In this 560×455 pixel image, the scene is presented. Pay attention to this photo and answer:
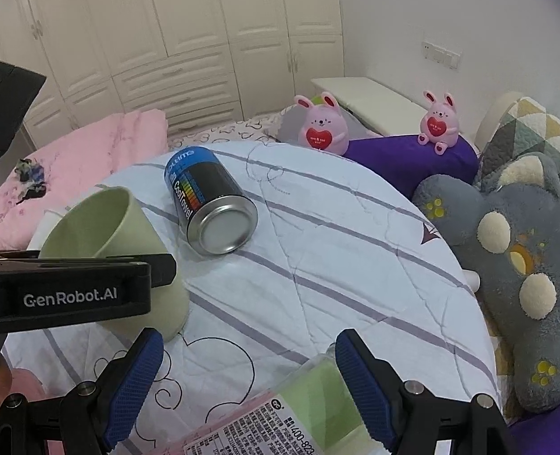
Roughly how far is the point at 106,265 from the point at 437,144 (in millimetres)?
767

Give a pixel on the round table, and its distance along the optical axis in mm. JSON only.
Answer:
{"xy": [343, 242], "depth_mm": 248}

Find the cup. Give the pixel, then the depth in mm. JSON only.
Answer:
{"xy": [105, 228], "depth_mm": 168}

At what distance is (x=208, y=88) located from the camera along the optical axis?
1.66 m

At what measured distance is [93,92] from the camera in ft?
4.57

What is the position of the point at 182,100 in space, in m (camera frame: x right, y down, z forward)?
(-0.629, -0.889, 1.662)

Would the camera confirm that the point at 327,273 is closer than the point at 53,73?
Yes

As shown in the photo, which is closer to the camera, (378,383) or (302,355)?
(378,383)

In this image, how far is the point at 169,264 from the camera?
0.15 meters

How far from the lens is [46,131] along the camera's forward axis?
140.0 centimetres

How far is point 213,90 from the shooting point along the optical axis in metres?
1.69

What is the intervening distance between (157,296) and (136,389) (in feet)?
0.28

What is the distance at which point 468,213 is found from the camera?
553mm

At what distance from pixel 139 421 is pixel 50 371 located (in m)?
0.11

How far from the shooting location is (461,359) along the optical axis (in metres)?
0.16

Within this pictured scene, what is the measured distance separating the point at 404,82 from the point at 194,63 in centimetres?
126.7

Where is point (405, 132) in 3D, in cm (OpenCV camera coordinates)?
(49.2, -37.8, 95.3)

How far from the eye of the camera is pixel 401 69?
3.970ft

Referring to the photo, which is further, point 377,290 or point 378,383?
point 377,290
